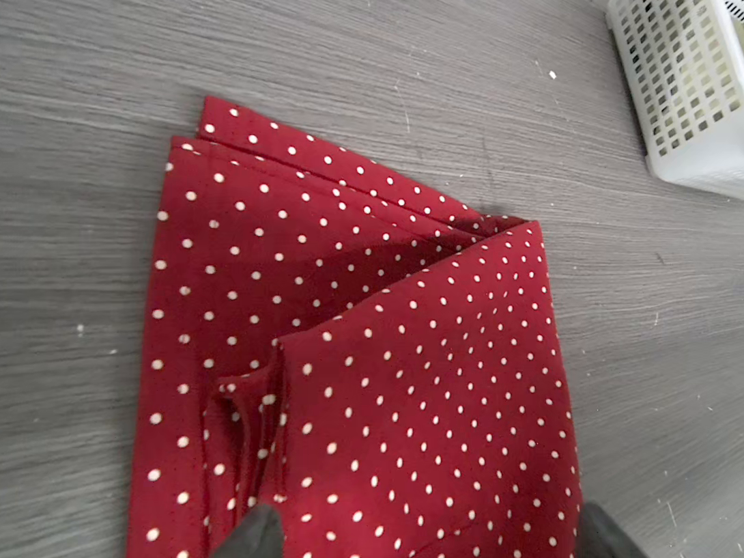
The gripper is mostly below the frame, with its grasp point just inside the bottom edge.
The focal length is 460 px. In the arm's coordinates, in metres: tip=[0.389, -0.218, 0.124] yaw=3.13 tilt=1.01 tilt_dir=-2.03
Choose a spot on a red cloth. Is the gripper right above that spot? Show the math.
Red cloth: at (358, 394)
Where the gripper would land: (256, 513)
Error right in the image ≈ 0.028 m
Error up in the image ≈ 0.040 m
Image right, in the arm's axes = (cos(yaw), sin(yaw)) = (cos(3.13), sin(3.13)) = (-1.000, 0.012)
Image up, in the arm's axes = (-sin(yaw), cos(yaw)) = (-0.012, -1.000)
Move = error right * image right + error up * image up = 0.028 * (-1.000, 0.012) + 0.040 * (-0.012, -1.000) = (-0.028, -0.040) m
Target = tip + move = (0.389, -0.218) + (-0.028, -0.040) = (0.361, -0.258) m
Length of the move = sqrt((-0.028)^2 + (-0.040)^2) = 0.049 m
Lined up (within 0.02 m)? 0.049 >= 0.02, so no
